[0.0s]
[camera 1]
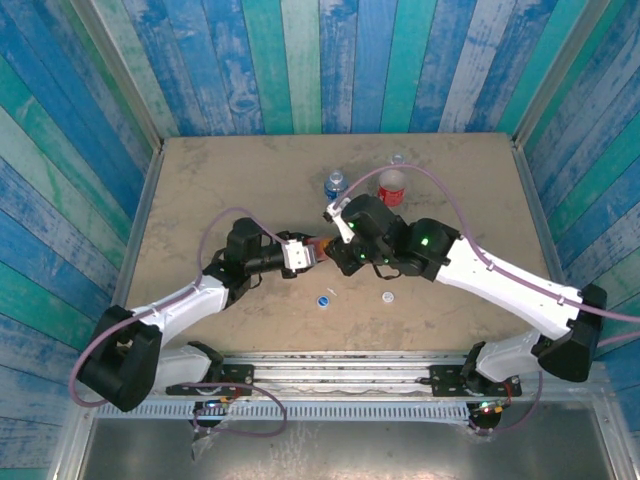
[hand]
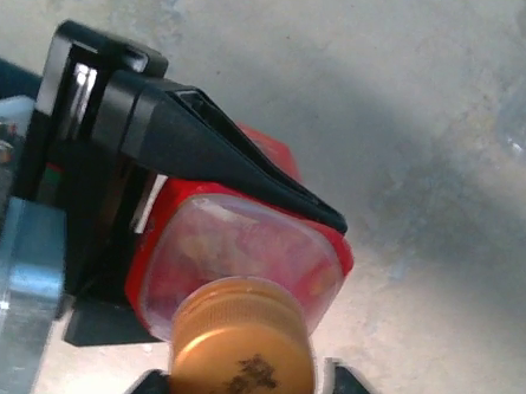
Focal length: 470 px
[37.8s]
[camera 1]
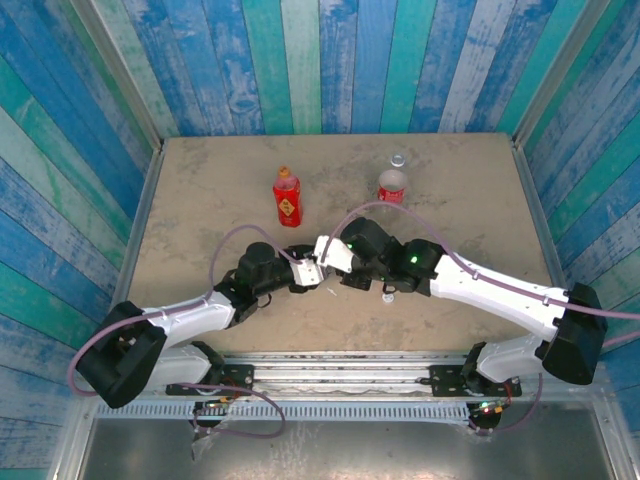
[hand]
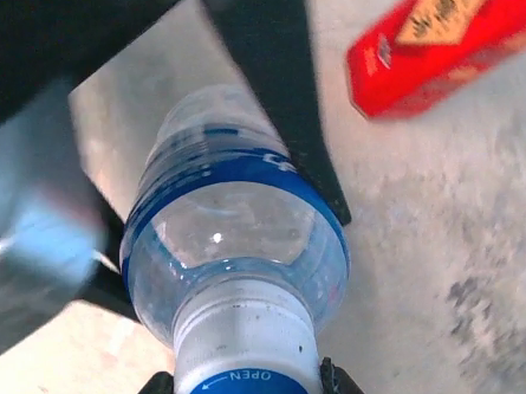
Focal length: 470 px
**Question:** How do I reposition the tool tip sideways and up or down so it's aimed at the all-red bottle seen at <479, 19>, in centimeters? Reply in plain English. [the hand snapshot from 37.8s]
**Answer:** Pointing the fingers straight at the all-red bottle seen at <479, 19> calls for a shift of 11.7 cm to the right and 6.2 cm up.

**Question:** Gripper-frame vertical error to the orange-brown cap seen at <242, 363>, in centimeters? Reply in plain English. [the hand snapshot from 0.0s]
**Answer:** In the wrist view, the vertical jog that puts the tool tip in line with the orange-brown cap seen at <242, 363> is 1.0 cm up.

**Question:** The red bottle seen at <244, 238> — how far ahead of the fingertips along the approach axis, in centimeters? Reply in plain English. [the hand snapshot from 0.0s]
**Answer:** The red bottle seen at <244, 238> lies ahead of the gripper tips, along the gripper axis, by 3.9 cm.

